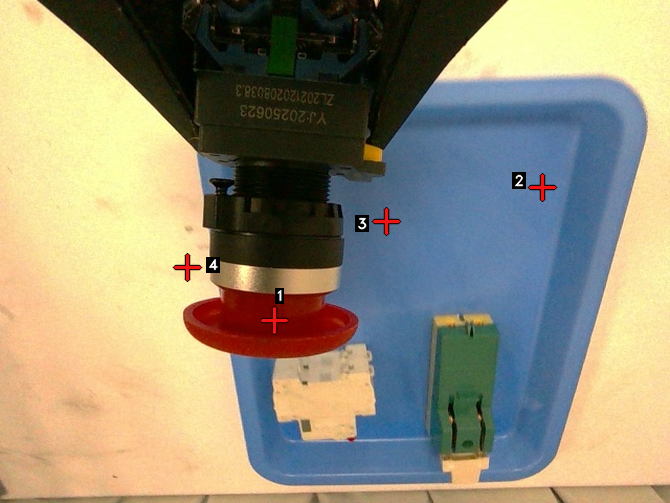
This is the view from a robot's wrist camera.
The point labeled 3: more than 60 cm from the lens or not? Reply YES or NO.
NO
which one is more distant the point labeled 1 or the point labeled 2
the point labeled 2
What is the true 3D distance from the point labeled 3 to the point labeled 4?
15.0 cm
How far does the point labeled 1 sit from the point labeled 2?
25.3 cm
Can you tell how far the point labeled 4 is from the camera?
31.1 cm
